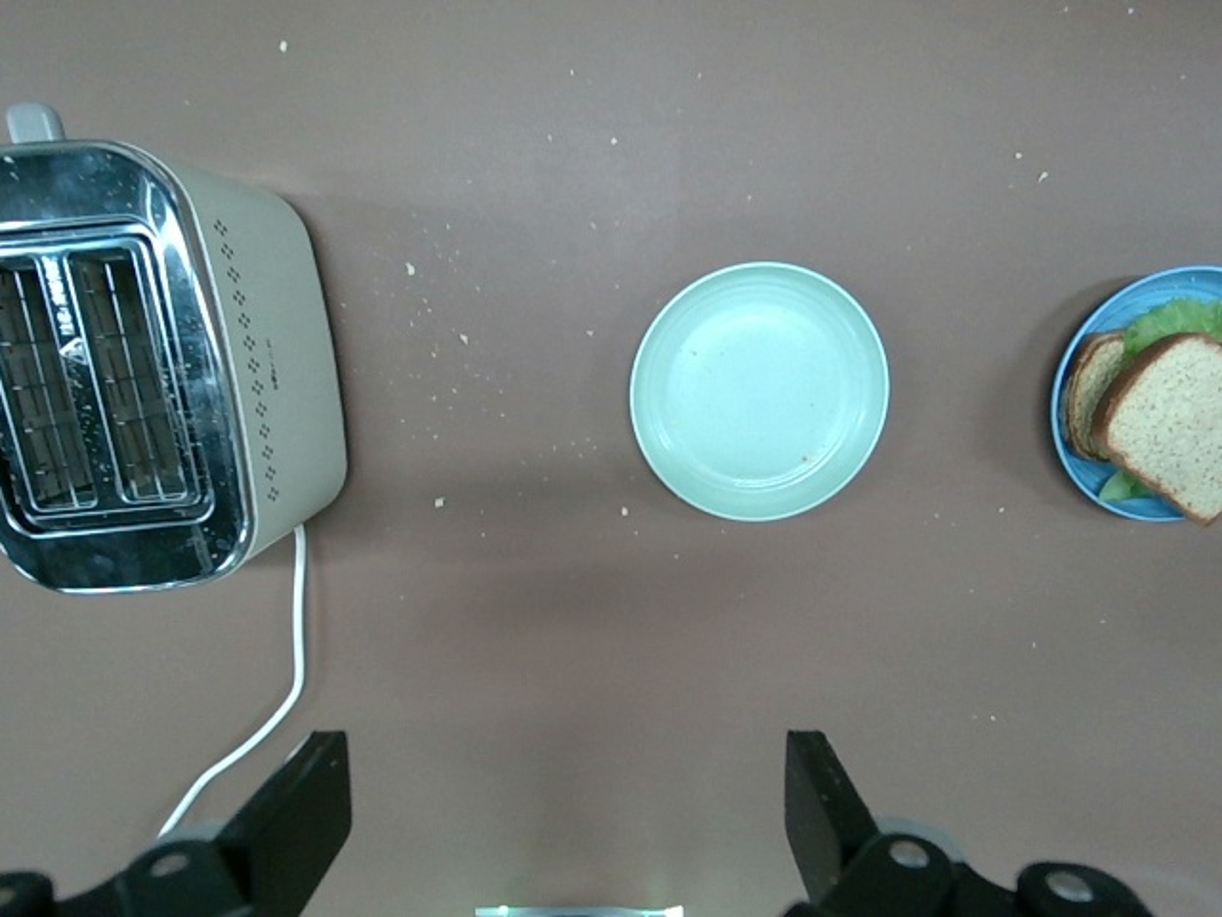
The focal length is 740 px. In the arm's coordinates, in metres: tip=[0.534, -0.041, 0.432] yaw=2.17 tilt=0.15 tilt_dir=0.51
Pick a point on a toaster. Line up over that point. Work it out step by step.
Toaster: pixel (172, 425)
Where the gripper would land: (610, 412)
Gap right in the image ≈ -0.242 m
Gap up in the image ≈ 0.029 m
Image right, in the arm's axes = (cos(yaw), sin(yaw)) = (cos(2.17), sin(2.17)) = (-0.564, 0.826)
Image up, in the arm's axes = (-sin(yaw), cos(yaw)) = (-0.826, -0.564)
Move = gap right × image right + gap up × image up = -0.242 × (-0.564, 0.826) + 0.029 × (-0.826, -0.564) = (0.113, -0.216) m
Goal = tip + move = (0.534, -0.041) + (0.113, -0.216) = (0.647, -0.257) m
Length of the move = √(0.113² + (-0.216)²) = 0.244 m
Already lined up (within 0.02 m)? 0.244 ≥ 0.02, so no
